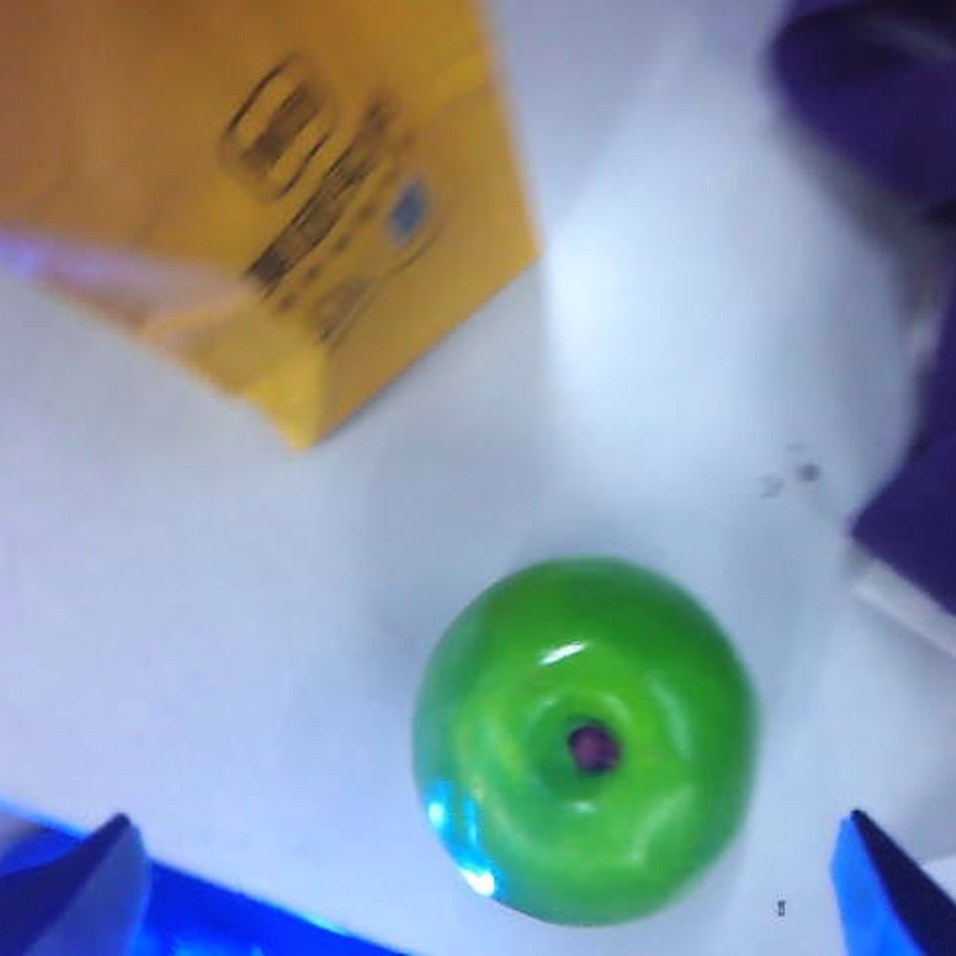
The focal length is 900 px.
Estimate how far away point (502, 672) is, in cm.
18.9
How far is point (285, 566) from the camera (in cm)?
25.7
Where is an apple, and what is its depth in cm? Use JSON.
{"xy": [588, 741], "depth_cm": 18.3}
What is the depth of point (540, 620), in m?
0.192
